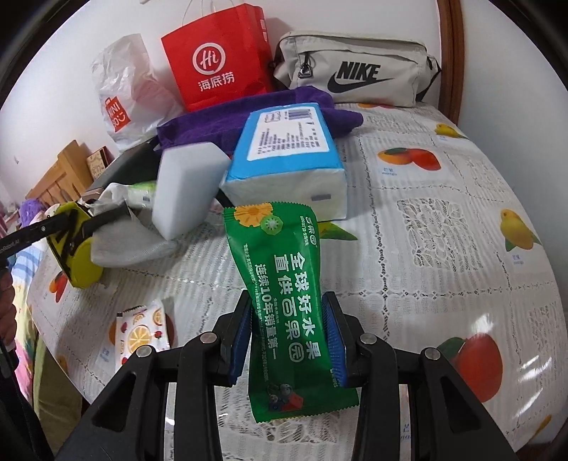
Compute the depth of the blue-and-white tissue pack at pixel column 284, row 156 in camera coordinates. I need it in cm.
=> 15.4
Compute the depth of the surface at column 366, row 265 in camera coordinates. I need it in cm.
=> 15.0
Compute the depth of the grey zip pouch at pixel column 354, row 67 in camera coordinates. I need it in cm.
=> 32.2
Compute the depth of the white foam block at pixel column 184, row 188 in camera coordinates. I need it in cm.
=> 13.9
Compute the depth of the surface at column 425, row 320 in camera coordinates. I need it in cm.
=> 11.6
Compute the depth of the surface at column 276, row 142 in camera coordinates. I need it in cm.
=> 16.9
